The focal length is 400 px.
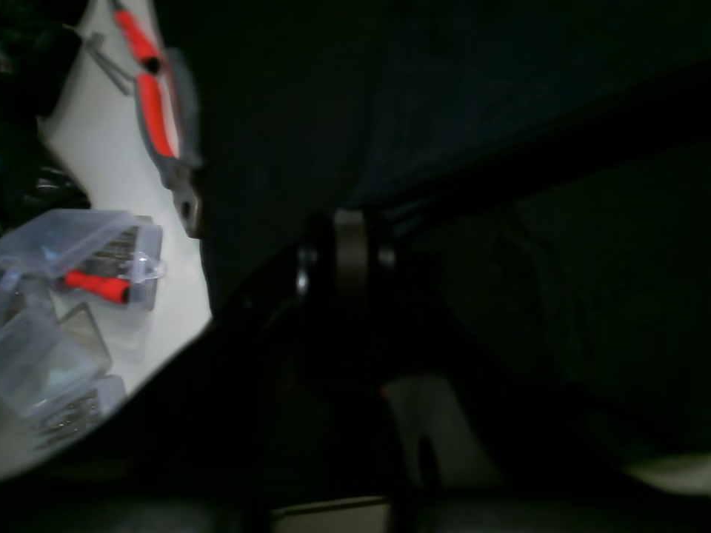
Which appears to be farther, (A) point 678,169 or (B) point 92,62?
(B) point 92,62

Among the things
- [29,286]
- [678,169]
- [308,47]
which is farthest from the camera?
[29,286]

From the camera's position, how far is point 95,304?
0.365 m

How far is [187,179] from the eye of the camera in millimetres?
312

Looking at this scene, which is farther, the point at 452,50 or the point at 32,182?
the point at 32,182

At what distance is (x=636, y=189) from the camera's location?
205 millimetres

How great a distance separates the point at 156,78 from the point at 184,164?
0.098m

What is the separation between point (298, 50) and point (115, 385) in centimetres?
31.3

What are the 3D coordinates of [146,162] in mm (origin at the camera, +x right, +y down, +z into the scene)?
(-182, -90, 343)

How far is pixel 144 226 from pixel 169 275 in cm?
5.1

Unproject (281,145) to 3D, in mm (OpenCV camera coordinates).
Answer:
(-54, -87, 290)

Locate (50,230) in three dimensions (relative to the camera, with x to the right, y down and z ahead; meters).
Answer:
(-0.295, -0.035, 0.377)

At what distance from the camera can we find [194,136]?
0.318 meters

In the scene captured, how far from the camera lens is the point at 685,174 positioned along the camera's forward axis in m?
0.199

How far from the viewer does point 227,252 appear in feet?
0.979

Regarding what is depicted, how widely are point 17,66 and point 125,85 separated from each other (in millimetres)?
165

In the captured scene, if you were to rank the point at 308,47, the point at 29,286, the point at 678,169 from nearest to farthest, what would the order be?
the point at 678,169
the point at 308,47
the point at 29,286

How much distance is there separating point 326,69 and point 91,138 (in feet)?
0.901

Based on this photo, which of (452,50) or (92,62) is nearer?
(452,50)

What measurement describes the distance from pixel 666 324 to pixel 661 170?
0.249 ft

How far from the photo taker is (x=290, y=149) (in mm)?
288

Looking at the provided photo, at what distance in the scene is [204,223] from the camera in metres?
0.308

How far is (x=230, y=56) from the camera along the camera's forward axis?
311 mm
